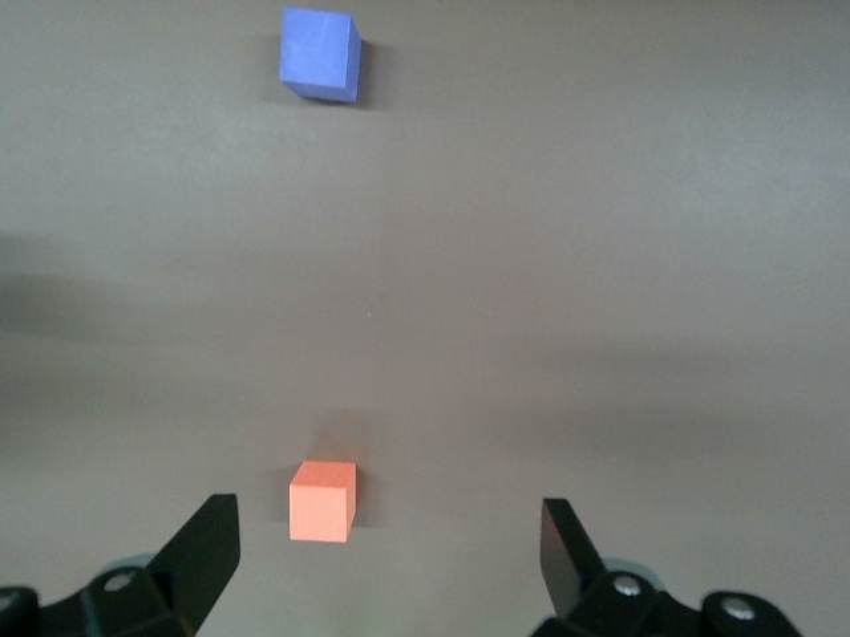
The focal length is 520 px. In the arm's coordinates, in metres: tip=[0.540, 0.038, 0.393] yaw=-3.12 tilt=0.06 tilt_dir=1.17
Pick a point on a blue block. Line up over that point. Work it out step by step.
Blue block: at (320, 40)
Going straight down, the gripper lands at: (424, 312)
Offset right in the picture ~ -0.086 m
Offset up in the picture ~ 0.251 m
Picture right, in the arm's axes = (cos(yaw), sin(yaw)) = (cos(-3.12), sin(-3.12)) = (-1.000, -0.022)
Picture up, in the arm's axes = (-sin(yaw), cos(yaw)) = (0.022, -1.000)
Move = offset right * picture right + offset up * picture up = -0.086 * (-1.000, -0.022) + 0.251 * (0.022, -1.000) = (0.092, -0.249) m
Goal = tip + move = (0.540, 0.038) + (0.092, -0.249) = (0.632, -0.211) m
Length of the move = sqrt(0.092**2 + (-0.249)**2) = 0.265 m
Lined up to begin with (within 0.02 m)? 0.265 >= 0.02, so no
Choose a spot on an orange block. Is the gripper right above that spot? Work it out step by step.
Orange block: at (323, 487)
Going straight down, the gripper lands at: (424, 312)
Offset right in the picture ~ -0.106 m
Offset up in the picture ~ -0.176 m
Picture right, in the arm's axes = (cos(yaw), sin(yaw)) = (cos(-3.12), sin(-3.12)) = (-1.000, -0.022)
Picture up, in the arm's axes = (-sin(yaw), cos(yaw)) = (0.022, -1.000)
Move = offset right * picture right + offset up * picture up = -0.106 * (-1.000, -0.022) + (-0.176) * (0.022, -1.000) = (0.102, 0.178) m
Goal = tip + move = (0.540, 0.038) + (0.102, 0.178) = (0.642, 0.216) m
Length of the move = sqrt(0.102**2 + 0.178**2) = 0.205 m
Lined up (within 0.02 m)? 0.205 >= 0.02, so no
